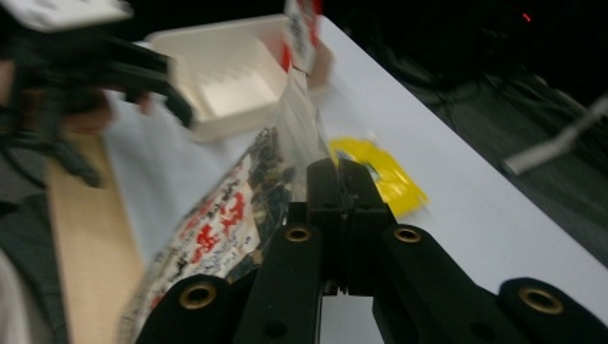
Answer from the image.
Q: Between the point at (x=357, y=72) and the point at (x=505, y=161), which is at greater depth?
A: The point at (x=505, y=161)
Q: what depth is the point at (x=577, y=85) at
A: 69.2 inches
Q: How far into the scene is the point at (x=253, y=83), counting from the camera?
A: 20.6 inches
Q: What depth does the camera see the point at (x=592, y=277) at?
A: 15.2 inches
Q: What depth would a depth sensor at the camera report for the point at (x=139, y=148)?
A: 16.3 inches
Q: From this vantage point, how far off is the point at (x=122, y=174)?
A: 15.2 inches
Q: Measure the point at (x=357, y=72) to the point at (x=139, y=148), straight line.
A: 15.8 inches
